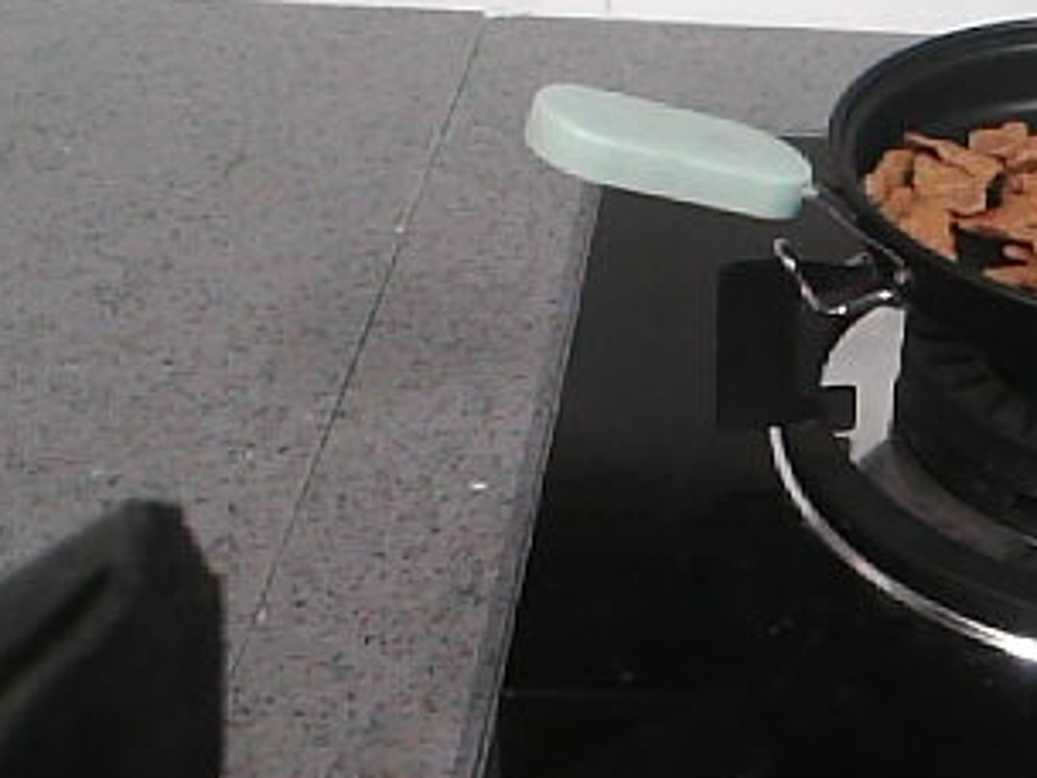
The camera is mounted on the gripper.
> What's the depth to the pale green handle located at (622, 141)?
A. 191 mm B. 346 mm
B
